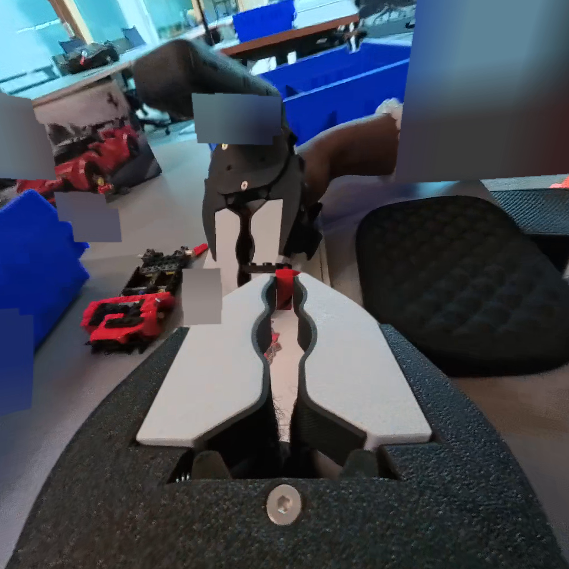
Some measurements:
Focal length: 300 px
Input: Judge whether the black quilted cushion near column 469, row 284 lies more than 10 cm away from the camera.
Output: yes
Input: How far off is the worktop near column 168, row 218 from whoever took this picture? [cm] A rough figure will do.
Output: about 42 cm
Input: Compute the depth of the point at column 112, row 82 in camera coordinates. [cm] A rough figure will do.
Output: about 47 cm
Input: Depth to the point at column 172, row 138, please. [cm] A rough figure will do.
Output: about 342 cm
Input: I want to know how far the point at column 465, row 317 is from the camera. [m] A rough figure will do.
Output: about 0.18 m
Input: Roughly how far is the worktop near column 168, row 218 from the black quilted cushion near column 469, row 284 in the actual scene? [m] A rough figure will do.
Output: about 0.37 m
